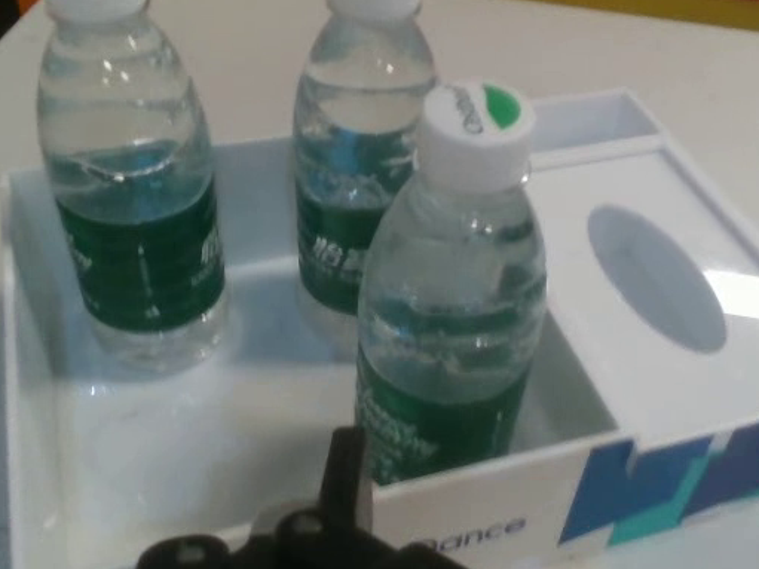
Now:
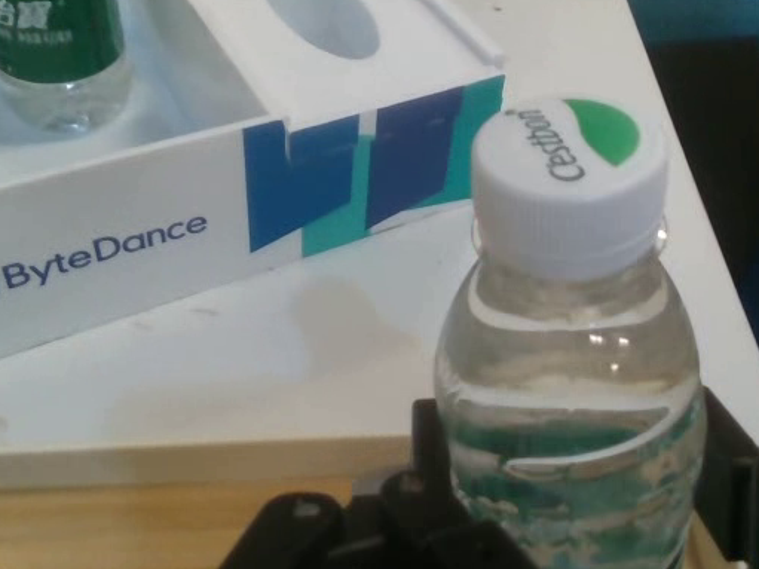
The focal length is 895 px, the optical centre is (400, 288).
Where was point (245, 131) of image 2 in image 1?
[594, 449]
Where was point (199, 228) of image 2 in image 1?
[517, 527]
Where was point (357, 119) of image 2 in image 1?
[711, 438]
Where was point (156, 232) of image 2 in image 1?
[475, 533]
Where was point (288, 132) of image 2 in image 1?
[636, 450]
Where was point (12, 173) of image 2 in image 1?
[307, 398]
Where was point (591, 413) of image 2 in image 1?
out of view
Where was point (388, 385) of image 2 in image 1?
out of view
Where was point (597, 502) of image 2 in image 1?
out of view
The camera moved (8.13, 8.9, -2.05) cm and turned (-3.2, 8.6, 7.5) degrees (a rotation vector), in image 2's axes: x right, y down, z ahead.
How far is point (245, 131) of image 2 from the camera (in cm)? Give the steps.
Match in image 1: (594, 449)
Lens distortion: small
Without the rotation = (594, 449) rotated by (3.2, -8.6, -7.5) degrees = (472, 378)
Parallax in y = 378 - 131 = 247 px
Pixels from centre = 378 - 288 = 90 px
Depth = (focal length * move down - pixels from centre * move ahead) / parallax = (895 * 8.9 - 90 * (-2.05)) / 247 = (7965.5 - (-184.5)) / 247 = 8150 / 247 = 33.0 cm
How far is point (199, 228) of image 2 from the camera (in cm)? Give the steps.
Match in image 1: (517, 527)
Lens distortion: small
Without the rotation = (517, 527) rotated by (3.2, -8.6, -7.5) degrees = (408, 464)
Parallax in y = 464 - 228 = 236 px
Pixels from centre = 464 - 288 = 176 px
Depth = (focal length * move down - pixels from centre * move ahead) / parallax = (895 * 8.9 - 176 * (-2.05)) / 236 = (7965.5 - (-360.8)) / 236 = 8326.3 / 236 = 35.3 cm
